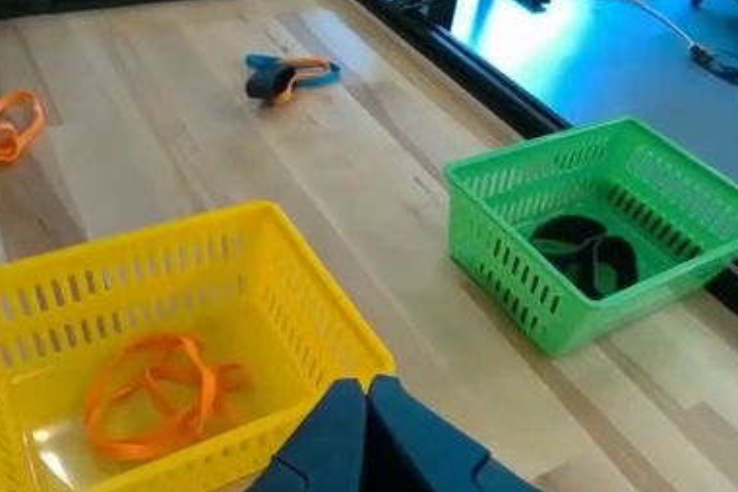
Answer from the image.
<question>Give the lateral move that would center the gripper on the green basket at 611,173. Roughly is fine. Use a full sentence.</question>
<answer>The side-to-side move that centers the gripper on the green basket at 611,173 is 18 cm to the right.</answer>
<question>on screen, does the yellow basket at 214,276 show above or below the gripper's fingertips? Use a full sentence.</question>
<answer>In the shot, the yellow basket at 214,276 is above the gripper's fingertips.</answer>
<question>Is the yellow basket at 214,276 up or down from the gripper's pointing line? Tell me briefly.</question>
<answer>Shift down.</answer>
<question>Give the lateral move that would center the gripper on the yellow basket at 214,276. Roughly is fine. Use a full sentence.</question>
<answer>The side-to-side move that centers the gripper on the yellow basket at 214,276 is 6 cm to the left.</answer>
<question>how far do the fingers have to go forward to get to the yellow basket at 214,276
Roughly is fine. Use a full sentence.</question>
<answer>Depth-wise, along the approach, the yellow basket at 214,276 lies in front of the fingers by 19 cm.</answer>
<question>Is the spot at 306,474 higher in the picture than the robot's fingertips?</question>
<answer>No.</answer>
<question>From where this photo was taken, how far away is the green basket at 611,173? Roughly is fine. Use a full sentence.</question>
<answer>The green basket at 611,173 is at a depth of 40 cm.</answer>
